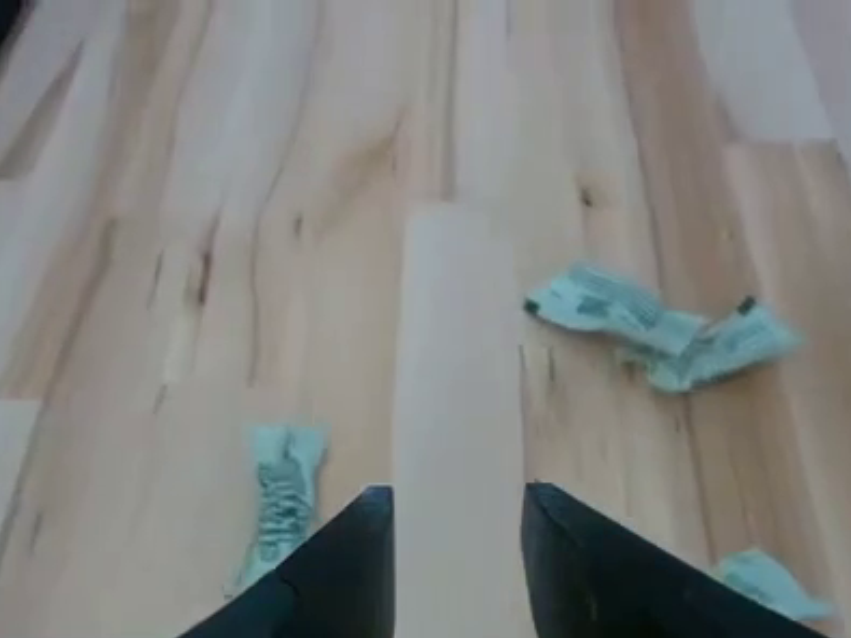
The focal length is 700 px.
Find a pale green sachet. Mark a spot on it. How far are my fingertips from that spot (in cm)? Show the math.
Where the fingertips would meet: pixel (466, 517), depth ≈ 11.0 cm
Pale green sachet: pixel (591, 300), depth ≈ 24.2 cm
Forward = object depth − fingertip depth = 24.2 − 11.0 = 13.2 cm
Right of the fingertips ≈ 5.6 cm
Down from the fingertips ≈ -5.2 cm
Straight-line distance = √(forward² + right² + down²) = √(13.2² + 5.6² + (-5.2)²) = 15.3 cm
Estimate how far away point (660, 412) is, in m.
0.231
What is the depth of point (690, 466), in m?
0.221
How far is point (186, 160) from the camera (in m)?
0.316
